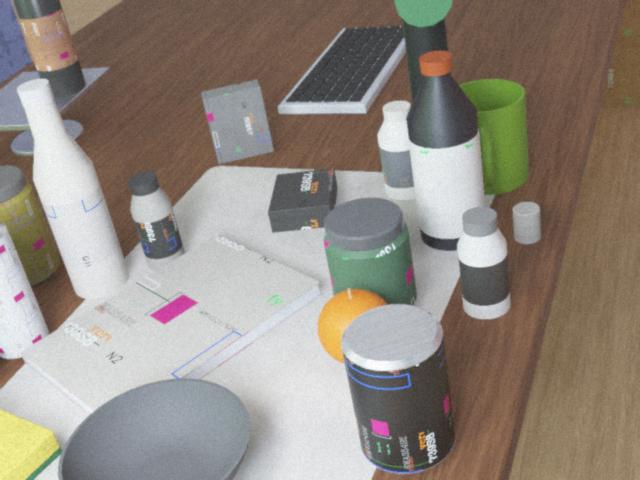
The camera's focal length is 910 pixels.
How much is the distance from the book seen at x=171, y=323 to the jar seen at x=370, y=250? about 214 mm
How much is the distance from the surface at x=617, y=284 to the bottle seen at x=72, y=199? about 1250 mm
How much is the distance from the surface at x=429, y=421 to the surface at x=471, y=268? about 187 mm
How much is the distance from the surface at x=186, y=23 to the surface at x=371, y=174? about 781 mm
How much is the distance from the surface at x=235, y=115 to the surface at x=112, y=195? about 188 mm
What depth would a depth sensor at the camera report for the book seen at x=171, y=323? about 880 mm
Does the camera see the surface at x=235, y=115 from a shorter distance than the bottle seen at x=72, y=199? no
